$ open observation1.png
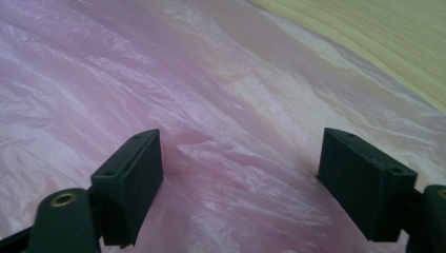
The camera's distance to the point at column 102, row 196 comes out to 63 mm.
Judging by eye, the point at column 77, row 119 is 105 mm from the camera.
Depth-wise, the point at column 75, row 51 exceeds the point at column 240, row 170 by 39 mm.
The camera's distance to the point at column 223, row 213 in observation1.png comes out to 87 mm.
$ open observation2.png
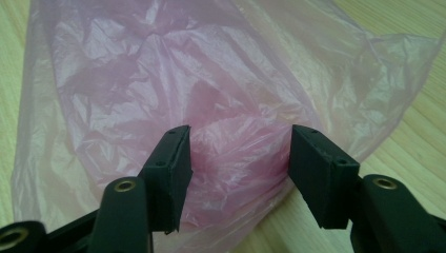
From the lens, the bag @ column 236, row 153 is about 94 mm away.
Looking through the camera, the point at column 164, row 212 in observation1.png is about 88 mm away.
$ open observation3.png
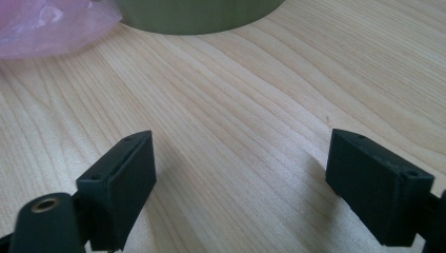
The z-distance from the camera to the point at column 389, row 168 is 62 mm.
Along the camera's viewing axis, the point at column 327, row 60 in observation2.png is 129 mm out.
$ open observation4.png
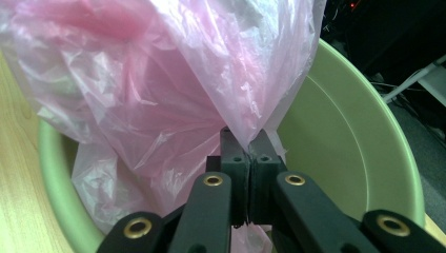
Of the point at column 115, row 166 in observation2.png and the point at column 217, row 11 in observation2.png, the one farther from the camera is the point at column 217, row 11 in observation2.png.
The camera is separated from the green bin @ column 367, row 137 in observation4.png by 176 mm.
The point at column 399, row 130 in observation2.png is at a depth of 122 mm.
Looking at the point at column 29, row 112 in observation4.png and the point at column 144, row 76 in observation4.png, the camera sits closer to the point at column 144, row 76 in observation4.png.
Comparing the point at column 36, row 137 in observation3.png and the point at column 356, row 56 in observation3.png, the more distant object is the point at column 356, row 56 in observation3.png.
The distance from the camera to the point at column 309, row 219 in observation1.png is 85 mm.
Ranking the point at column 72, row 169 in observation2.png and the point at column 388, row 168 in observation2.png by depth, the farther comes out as the point at column 388, row 168 in observation2.png.
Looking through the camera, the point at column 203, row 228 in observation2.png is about 84 mm away.
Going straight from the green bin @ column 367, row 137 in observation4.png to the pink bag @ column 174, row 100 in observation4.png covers 153 mm.
